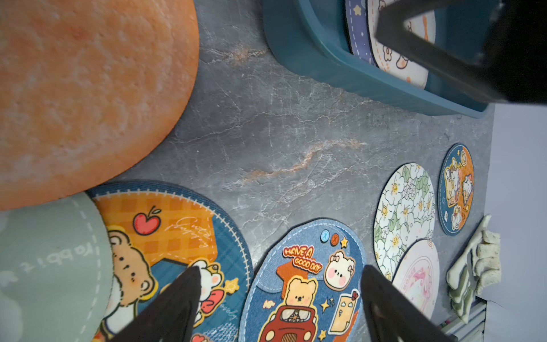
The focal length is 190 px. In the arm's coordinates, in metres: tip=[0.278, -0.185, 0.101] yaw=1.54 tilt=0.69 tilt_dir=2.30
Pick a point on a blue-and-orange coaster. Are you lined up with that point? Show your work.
Blue-and-orange coaster: at (171, 232)
Going straight down, the gripper lands at: (225, 229)
Error right in the image: about -0.041 m
Error up in the image: about 0.004 m
Image right, in the arm's axes = (cos(yaw), sin(yaw)) = (cos(1.54), sin(1.54)) = (0.031, 1.000)
Image up, in the arm's axes = (-sin(yaw), cos(yaw)) = (-1.000, 0.031)
Move = error right * image right + error up * image up = -0.041 * (0.031, 1.000) + 0.004 * (-1.000, 0.031) = (-0.005, -0.041) m
New position = tip + move = (0.278, -0.185) + (-0.005, -0.041) = (0.273, -0.226) m
Length of the move = sqrt((-0.005)^2 + (-0.041)^2) = 0.041 m
Lined up (within 0.02 m)? 0.041 >= 0.02, so no
